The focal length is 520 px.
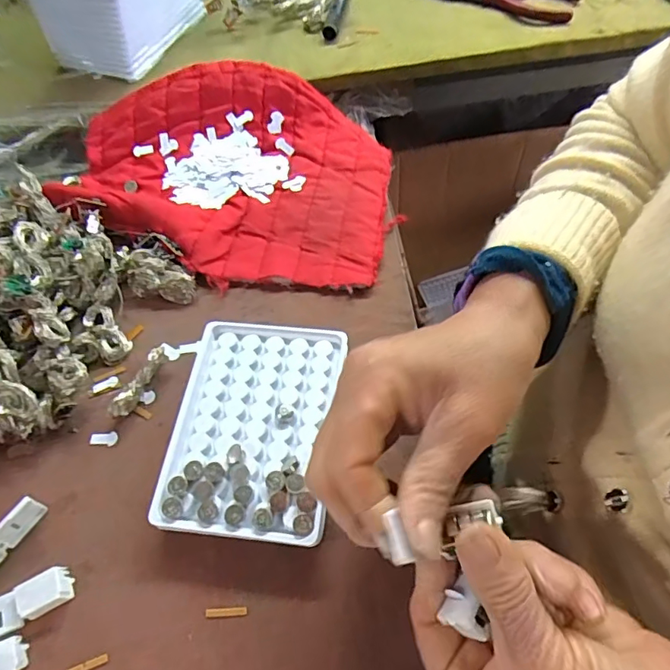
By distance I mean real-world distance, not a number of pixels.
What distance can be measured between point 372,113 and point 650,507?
39.7 centimetres

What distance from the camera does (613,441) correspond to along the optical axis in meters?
0.274

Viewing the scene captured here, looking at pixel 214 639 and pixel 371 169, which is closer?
pixel 214 639

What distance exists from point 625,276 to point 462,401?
0.115m

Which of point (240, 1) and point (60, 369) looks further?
point (240, 1)

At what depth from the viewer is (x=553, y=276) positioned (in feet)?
0.814

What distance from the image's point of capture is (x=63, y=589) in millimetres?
281

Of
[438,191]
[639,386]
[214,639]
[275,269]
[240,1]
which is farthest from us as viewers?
[438,191]

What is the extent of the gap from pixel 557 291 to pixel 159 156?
362 millimetres

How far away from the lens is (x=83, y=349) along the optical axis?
0.364 m

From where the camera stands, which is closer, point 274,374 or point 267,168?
point 274,374

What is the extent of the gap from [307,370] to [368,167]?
0.204 meters

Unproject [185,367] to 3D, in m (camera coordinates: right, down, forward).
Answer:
(-0.103, 0.022, 0.358)

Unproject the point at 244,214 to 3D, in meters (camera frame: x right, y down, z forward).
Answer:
(-0.073, -0.097, 0.418)

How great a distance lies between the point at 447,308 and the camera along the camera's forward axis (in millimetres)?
1047

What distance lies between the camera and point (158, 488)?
29.0 cm

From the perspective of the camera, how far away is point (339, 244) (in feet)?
1.304

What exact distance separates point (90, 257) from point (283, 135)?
196mm

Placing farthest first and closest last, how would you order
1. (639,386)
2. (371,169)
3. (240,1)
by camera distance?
(240,1) → (371,169) → (639,386)

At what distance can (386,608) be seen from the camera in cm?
26.8

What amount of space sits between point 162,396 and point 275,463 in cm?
10.4

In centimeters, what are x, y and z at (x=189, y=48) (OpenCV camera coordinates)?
(-14.4, -28.4, 51.1)

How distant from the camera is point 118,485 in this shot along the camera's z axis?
31.9 centimetres
